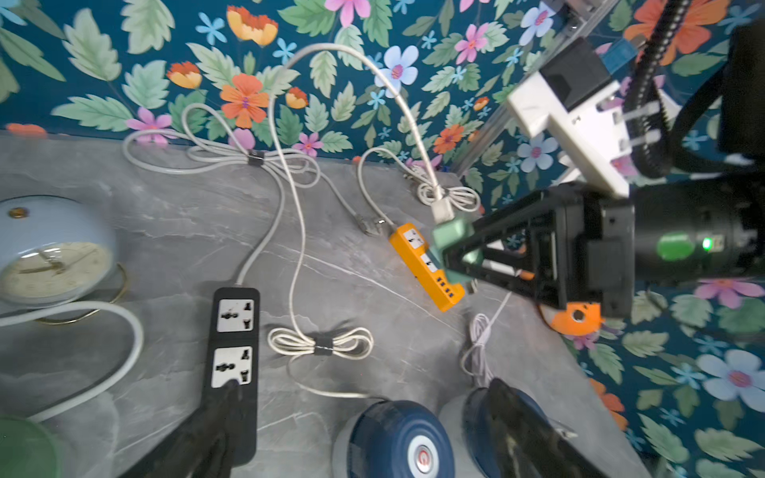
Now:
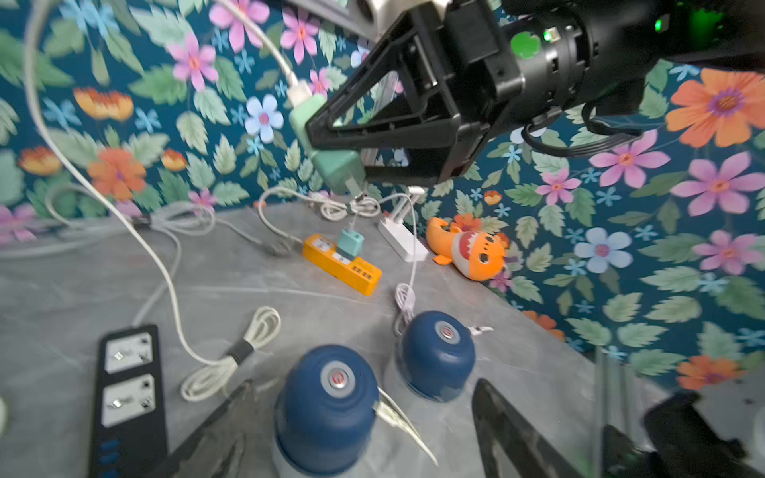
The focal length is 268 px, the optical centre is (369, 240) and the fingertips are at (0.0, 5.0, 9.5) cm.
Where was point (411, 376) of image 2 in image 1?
[476, 449]
